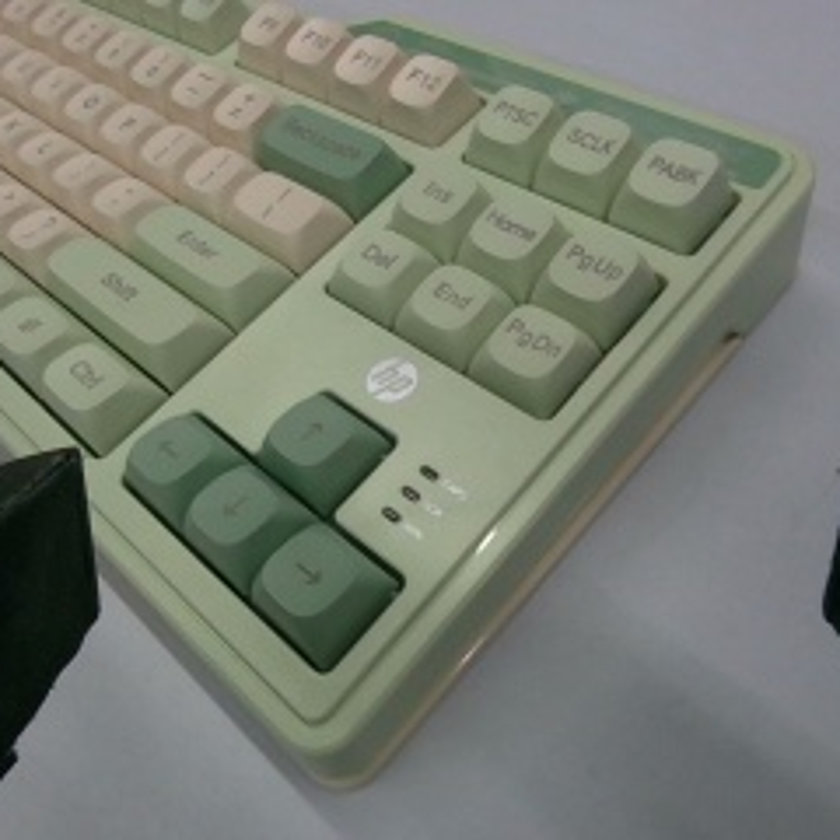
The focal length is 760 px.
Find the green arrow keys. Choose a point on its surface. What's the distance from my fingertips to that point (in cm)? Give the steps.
Where the fingertips would meet: at (447, 464), depth ≈ 11.2 cm
Green arrow keys: at (260, 498), depth ≈ 12.9 cm
Ahead = object depth - fingertip depth = 12.9 - 11.2 = 1.7 cm
Right of the fingertips ≈ -3.0 cm
Down from the fingertips ≈ 0.7 cm
Total distance = sqrt(ahead^2 + right^2 + down^2) = sqrt(1.7^2 + (-3.0)^2 + 0.7^2) = 3.5 cm
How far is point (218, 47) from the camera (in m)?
0.219
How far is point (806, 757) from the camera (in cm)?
11.9
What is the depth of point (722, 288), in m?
0.144
